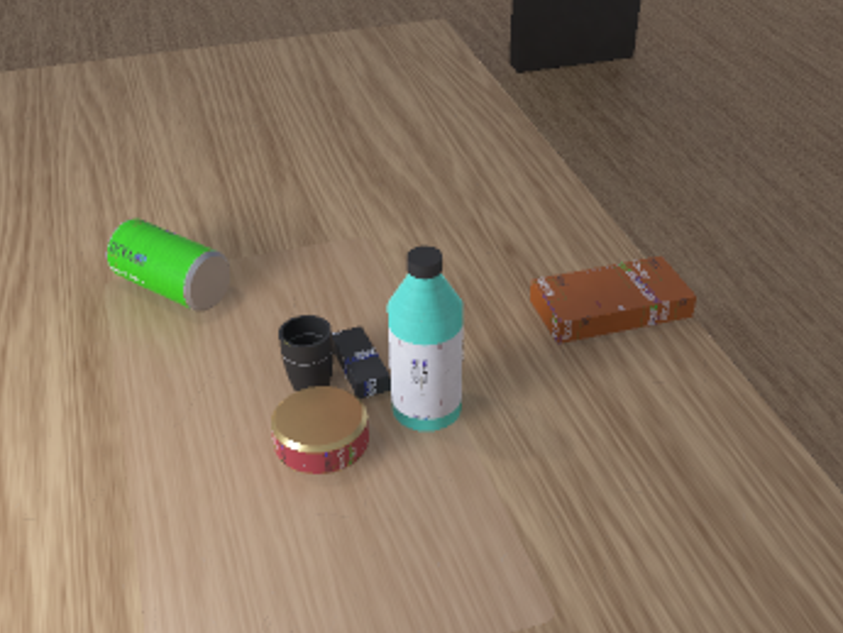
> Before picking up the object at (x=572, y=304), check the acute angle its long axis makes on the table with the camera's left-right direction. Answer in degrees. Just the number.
16
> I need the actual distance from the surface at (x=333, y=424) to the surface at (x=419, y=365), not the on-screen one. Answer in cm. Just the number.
9.1
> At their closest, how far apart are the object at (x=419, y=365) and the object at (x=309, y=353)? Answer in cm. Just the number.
6.1
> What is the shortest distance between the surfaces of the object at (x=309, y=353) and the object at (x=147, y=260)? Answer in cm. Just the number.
13.6
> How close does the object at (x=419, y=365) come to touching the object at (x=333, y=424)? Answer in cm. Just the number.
3.1
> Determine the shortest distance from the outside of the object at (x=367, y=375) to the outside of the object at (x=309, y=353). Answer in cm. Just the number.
1.1
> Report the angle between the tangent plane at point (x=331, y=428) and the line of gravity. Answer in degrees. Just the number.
89
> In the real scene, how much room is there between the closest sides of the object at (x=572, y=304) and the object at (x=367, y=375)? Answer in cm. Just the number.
18.1
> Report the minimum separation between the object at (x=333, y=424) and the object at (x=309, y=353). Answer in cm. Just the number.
2.0
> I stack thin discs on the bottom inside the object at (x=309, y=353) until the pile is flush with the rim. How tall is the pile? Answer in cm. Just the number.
5.4
